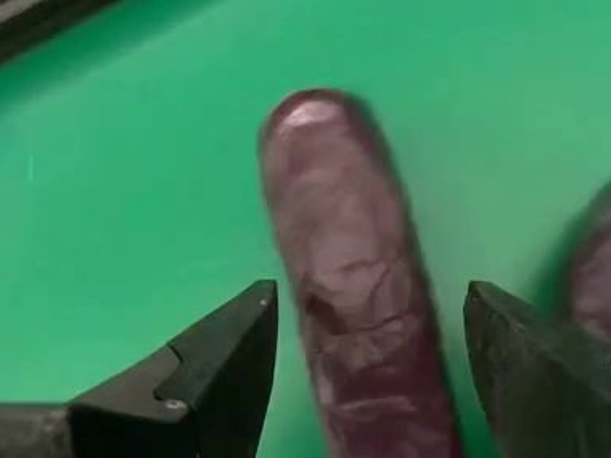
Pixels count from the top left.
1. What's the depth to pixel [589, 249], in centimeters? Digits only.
11
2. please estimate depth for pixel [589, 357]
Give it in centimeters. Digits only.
7
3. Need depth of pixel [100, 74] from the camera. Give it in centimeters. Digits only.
19
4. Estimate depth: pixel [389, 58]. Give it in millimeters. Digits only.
168
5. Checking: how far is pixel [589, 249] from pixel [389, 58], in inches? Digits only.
4
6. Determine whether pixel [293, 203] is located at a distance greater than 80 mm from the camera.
Yep
